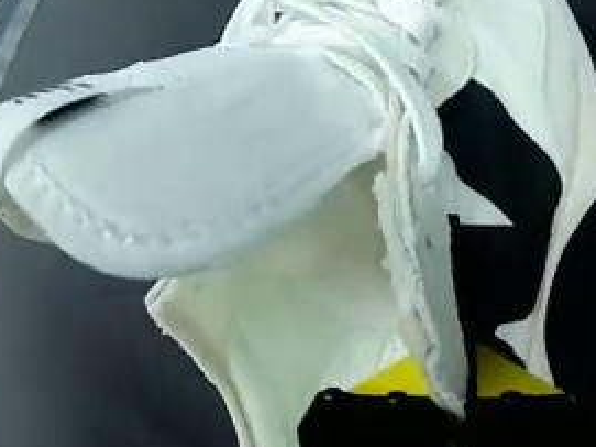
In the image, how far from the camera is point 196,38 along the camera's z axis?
344 mm

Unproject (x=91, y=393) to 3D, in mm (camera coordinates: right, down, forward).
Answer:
(-187, 141, 350)

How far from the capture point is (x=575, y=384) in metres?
0.177

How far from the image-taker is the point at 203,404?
0.928 feet

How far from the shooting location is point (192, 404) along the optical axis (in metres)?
0.289

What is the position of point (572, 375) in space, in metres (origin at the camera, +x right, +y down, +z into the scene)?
(0.121, 0.075, 0.178)

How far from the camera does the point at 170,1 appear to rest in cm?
37.7

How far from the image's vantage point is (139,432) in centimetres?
31.4

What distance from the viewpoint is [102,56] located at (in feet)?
1.372

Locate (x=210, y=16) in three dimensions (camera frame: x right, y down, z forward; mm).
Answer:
(-80, -158, 342)

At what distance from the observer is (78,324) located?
14.47 inches

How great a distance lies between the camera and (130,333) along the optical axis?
1.075ft
